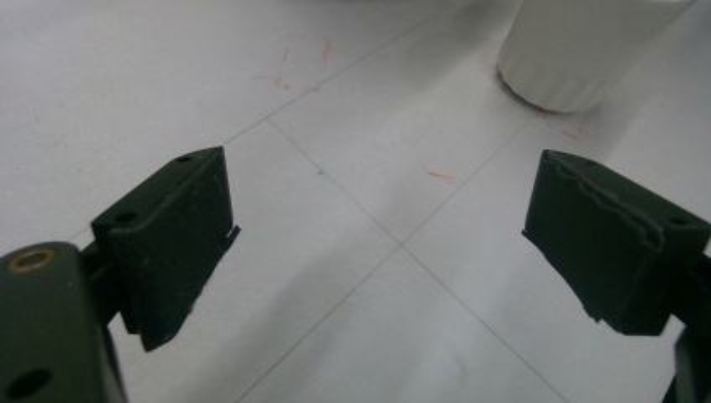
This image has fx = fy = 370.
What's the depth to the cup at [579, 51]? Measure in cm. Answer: 16 centimetres.
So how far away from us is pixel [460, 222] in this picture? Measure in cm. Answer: 16 centimetres.
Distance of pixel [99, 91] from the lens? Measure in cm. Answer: 18 centimetres.
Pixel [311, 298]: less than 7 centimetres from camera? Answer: No.
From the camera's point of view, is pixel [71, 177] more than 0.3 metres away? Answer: No.
